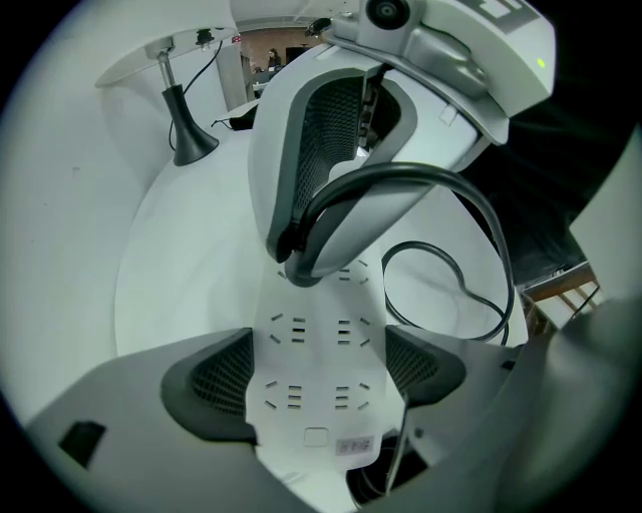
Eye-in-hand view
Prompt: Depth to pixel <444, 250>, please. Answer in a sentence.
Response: The z-distance from the camera to pixel <444, 250> is 0.160m.

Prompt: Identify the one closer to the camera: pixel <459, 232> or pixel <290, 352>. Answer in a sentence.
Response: Of pixel <459, 232> and pixel <290, 352>, the lower depth value goes to pixel <290, 352>.

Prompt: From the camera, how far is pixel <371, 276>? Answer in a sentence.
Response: Pixel <371, 276> lies at roughly 0.112m from the camera.

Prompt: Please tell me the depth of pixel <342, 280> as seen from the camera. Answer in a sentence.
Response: The distance between the lens and pixel <342, 280> is 0.109m.

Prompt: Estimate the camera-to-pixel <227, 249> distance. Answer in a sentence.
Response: The camera sees pixel <227, 249> at a depth of 0.136m.

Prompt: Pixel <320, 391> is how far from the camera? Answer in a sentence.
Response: Pixel <320, 391> sits 0.078m from the camera.

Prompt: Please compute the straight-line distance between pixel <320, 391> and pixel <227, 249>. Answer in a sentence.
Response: Between pixel <320, 391> and pixel <227, 249>, the distance is 0.144m.

